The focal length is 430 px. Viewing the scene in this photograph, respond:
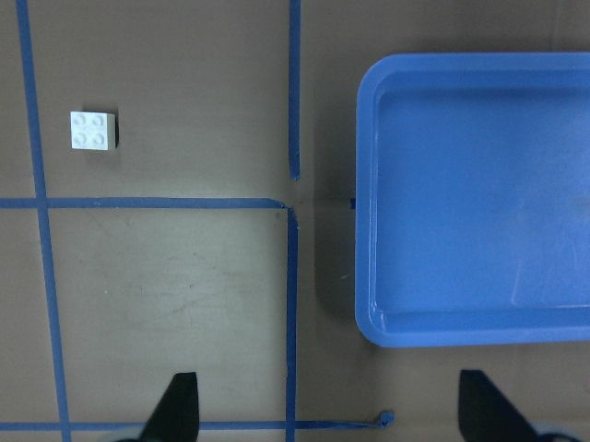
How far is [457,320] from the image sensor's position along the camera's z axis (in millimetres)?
441

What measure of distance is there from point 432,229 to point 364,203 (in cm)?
8.6

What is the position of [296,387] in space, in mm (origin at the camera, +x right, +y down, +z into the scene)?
(-3, 175, 447)

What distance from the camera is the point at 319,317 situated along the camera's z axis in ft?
1.430

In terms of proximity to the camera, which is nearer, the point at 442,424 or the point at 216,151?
the point at 216,151

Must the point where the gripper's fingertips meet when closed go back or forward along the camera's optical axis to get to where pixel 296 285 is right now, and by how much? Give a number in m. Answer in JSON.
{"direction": "forward", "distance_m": 0.270}

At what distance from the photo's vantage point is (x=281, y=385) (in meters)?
0.446

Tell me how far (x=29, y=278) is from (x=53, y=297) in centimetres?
2.9

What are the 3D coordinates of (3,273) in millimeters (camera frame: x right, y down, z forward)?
(-293, 53, 420)

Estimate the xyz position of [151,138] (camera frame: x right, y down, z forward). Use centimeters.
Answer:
(-14.0, -7.8, 40.5)

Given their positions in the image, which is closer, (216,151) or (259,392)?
(216,151)

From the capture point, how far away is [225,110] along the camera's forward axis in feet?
1.322

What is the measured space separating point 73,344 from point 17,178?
0.572ft

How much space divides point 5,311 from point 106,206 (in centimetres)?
15.1

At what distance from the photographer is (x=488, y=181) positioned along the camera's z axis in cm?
41.8

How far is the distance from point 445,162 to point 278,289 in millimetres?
207

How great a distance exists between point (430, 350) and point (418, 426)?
0.087 metres

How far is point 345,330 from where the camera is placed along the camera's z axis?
439 millimetres

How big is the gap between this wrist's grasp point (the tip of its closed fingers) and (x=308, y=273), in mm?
269

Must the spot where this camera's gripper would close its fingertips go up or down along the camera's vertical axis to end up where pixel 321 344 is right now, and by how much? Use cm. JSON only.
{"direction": "down", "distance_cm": 7.0}

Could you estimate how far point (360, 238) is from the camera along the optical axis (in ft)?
1.290

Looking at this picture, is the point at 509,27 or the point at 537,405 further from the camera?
the point at 537,405

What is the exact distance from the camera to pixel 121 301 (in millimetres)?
428

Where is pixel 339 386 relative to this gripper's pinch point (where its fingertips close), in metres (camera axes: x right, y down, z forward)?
(0.031, 0.116, 0.287)

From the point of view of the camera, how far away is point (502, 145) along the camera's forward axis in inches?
16.29
